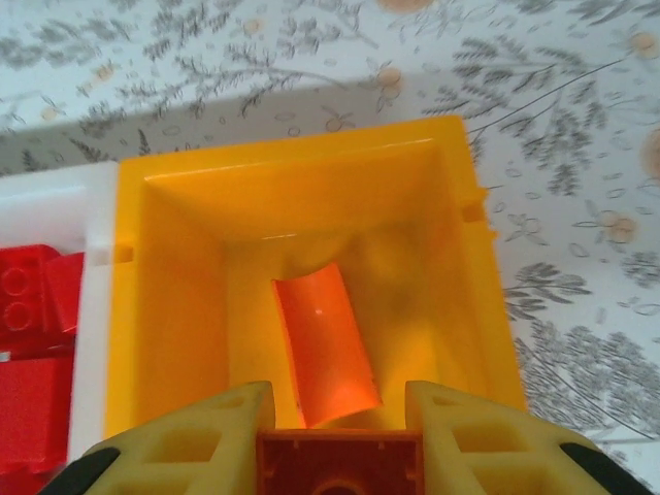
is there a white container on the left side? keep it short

yes, partly in view

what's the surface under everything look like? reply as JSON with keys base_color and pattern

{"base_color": "white", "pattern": "grey leafy sprigs with pale orange flowers"}

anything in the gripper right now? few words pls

yes, a reddish-orange block

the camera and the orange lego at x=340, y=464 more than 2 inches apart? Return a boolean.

true

